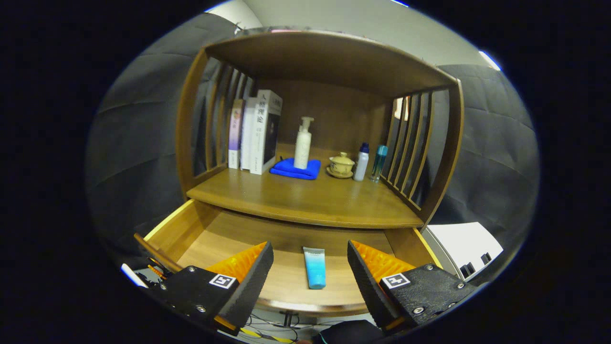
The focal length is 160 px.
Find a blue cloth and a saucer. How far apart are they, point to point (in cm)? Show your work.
Blue cloth: pixel (283, 168), depth ≈ 44.8 cm
Saucer: pixel (338, 176), depth ≈ 48.1 cm
Gap across the image ≈ 16.7 cm
Depth gap = 48.1 - 44.8 = 3.3 cm
Straight-line distance = √(gap across the image² + depth gap²) = √(16.7² + 3.3²) = 17.0 cm
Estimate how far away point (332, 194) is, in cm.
37.5
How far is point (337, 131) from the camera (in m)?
0.547
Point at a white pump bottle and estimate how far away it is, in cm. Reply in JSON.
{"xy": [304, 135], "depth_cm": 45.1}
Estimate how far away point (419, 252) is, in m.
0.223
